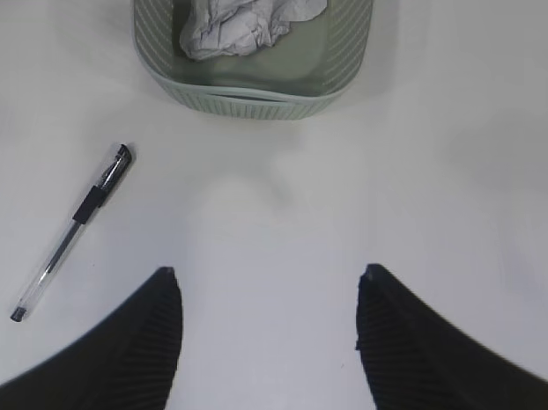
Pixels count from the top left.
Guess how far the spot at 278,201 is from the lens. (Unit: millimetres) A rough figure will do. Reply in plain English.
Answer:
Measured from the camera, the spot at 278,201 is 353 mm away.
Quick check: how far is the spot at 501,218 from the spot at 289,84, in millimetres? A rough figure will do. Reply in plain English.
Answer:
The spot at 501,218 and the spot at 289,84 sit about 211 mm from each other.
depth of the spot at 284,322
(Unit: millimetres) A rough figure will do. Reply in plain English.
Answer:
The camera is separated from the spot at 284,322 by 344 mm.
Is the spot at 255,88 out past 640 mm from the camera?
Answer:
No
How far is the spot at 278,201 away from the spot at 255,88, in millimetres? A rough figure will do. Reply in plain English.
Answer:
From the spot at 278,201 to the spot at 255,88 it is 97 mm.
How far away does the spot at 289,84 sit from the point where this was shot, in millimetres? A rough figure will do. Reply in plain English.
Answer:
The camera is separated from the spot at 289,84 by 363 mm.
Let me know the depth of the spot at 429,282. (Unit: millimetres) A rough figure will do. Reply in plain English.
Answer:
The spot at 429,282 sits 356 mm from the camera.
